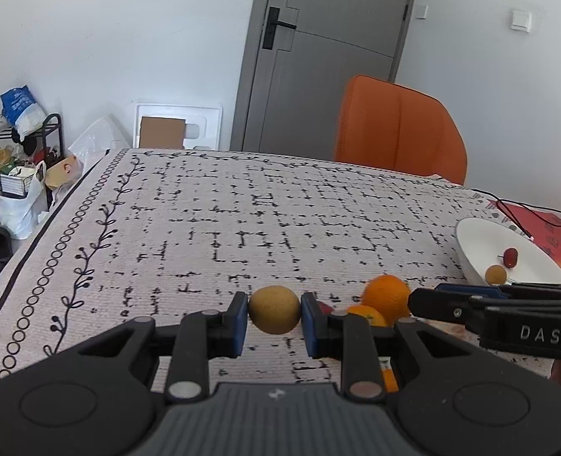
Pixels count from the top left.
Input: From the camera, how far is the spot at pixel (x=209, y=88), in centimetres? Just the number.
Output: 147
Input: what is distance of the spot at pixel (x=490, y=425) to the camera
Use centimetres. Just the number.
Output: 4
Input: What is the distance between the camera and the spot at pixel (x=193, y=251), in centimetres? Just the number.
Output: 25
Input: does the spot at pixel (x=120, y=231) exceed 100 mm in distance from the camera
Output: Yep
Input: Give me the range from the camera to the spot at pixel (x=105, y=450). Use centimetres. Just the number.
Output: 4
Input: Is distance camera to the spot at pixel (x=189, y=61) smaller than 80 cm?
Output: Nope
